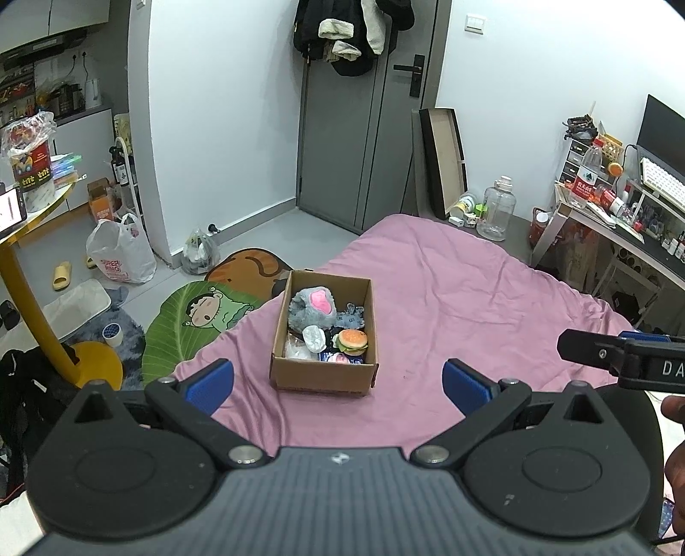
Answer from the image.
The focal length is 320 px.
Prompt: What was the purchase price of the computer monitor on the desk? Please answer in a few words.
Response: Cannot be determined from the photo.

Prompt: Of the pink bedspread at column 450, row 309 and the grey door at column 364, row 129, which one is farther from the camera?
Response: The grey door

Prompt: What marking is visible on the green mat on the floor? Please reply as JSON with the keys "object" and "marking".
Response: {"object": "green mat", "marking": "a cartoon character"}

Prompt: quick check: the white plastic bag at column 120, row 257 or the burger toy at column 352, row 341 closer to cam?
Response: The burger toy

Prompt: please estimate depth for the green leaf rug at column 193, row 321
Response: About 1.158 metres

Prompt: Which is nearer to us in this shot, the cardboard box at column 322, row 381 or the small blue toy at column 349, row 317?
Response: The cardboard box

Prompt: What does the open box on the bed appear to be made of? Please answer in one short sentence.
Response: The open box on the bed appears to be made of brown cardboard.

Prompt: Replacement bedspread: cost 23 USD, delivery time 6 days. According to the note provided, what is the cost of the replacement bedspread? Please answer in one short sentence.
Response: The replacement bedspread costs 23 USD.

